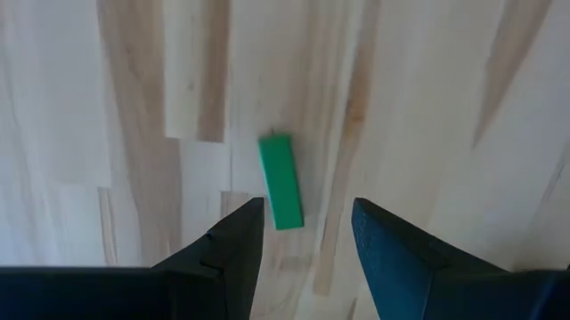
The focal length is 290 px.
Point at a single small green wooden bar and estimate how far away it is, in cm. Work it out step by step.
Pixel: (280, 181)
Endpoints: (273, 131), (288, 228)
Apparent span = sqrt((288 - 273)^2 + (228 - 131)^2) = 98 px
Real span: about 8.0 cm
Distance = focal length * real span / apparent span = 290 * 8.0 / 98 = 23.7 cm
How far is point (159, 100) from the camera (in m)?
0.212
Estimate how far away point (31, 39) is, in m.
0.197
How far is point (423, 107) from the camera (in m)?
0.217
